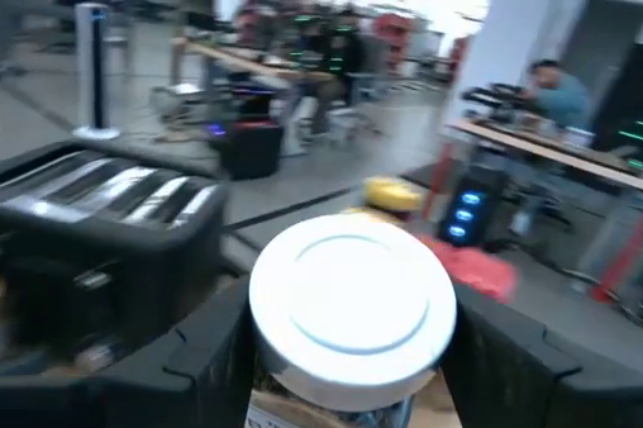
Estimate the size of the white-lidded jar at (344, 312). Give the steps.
Actual span ≈ 4.2 cm
Opposite edges: (252, 312), (455, 312)
Apparent span = 455 - 252 = 203 px
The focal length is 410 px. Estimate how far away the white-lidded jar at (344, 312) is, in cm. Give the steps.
Distance from the camera = focal length × actual span / apparent span = 410 × 4.2 / 203 = 8.5 cm
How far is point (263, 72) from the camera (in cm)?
306.2
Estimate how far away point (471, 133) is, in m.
2.674
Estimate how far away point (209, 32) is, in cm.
349.1
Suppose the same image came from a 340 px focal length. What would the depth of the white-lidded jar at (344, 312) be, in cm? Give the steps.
Distance from the camera = focal length × actual span / apparent span = 340 × 4.2 / 203 = 7.0 cm
